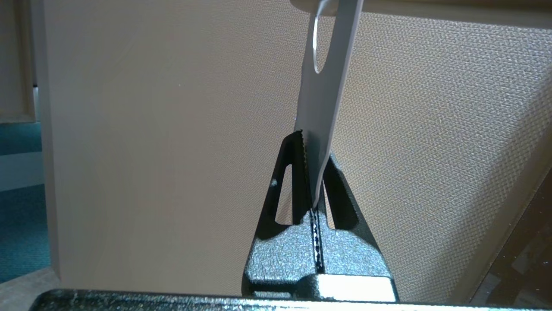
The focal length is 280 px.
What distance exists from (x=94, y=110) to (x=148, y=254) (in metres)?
0.243

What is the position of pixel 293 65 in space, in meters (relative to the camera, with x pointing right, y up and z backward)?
(0.009, 0.057, -0.172)

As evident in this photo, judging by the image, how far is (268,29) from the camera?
0.179m

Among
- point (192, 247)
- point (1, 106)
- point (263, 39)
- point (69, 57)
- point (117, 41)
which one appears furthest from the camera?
point (1, 106)

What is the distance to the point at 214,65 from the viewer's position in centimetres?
22.0

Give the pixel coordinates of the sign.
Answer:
[324, 99]

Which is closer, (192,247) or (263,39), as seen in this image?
(263,39)

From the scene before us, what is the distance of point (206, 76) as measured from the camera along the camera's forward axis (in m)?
0.227

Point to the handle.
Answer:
(431, 11)

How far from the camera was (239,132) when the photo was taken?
8.22 inches

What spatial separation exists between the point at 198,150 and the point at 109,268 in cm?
37.1

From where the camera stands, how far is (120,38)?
0.333 meters

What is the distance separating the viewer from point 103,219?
0.459 meters

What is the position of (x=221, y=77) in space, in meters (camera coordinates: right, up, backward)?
(-0.044, 0.062, -0.216)

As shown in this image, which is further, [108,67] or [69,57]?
[69,57]

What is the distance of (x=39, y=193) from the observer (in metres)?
1.501

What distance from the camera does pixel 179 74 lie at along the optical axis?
0.836ft

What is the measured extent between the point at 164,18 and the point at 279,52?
0.151m

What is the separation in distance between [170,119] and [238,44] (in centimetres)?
11.7
